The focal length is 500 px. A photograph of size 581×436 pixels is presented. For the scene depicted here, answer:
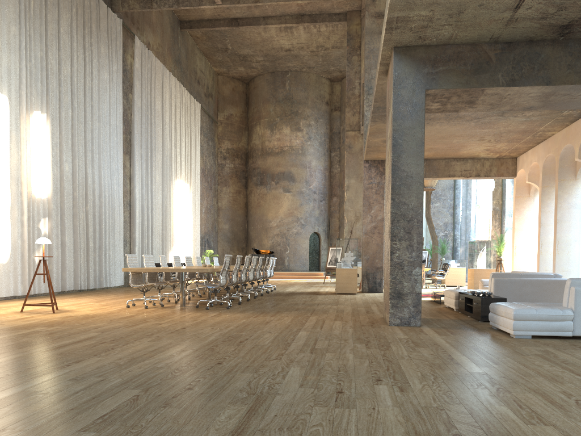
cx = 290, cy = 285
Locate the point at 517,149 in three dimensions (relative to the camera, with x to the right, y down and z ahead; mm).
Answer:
(5903, -3536, 12984)

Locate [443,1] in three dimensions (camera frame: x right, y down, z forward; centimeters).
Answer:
(174, -322, 566)

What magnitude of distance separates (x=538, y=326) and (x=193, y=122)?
829 inches

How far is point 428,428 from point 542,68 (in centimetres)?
599

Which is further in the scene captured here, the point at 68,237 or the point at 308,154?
the point at 308,154

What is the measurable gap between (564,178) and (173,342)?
988 centimetres

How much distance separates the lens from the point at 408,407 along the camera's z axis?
121 inches

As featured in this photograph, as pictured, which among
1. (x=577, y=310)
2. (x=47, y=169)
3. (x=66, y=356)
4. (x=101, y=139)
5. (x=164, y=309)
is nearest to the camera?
(x=66, y=356)

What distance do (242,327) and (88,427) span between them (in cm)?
414

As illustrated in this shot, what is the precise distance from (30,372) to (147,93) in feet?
54.5

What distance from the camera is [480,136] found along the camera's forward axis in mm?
11671

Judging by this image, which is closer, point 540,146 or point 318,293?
point 540,146

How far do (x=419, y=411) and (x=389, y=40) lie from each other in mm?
5453

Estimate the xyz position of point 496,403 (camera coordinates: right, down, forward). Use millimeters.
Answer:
(1307, 752, 3168)

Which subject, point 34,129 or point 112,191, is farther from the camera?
point 112,191

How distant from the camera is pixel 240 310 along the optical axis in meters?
9.15

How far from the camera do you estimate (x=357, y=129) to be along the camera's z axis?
21.4m

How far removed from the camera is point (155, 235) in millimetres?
19249

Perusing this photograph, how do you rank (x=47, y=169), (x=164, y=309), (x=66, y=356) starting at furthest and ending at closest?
(x=47, y=169) > (x=164, y=309) > (x=66, y=356)

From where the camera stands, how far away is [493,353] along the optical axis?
16.1 ft

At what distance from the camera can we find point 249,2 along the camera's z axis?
15.3 m

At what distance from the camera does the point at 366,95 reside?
14.4 meters

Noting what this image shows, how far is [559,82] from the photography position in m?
6.62
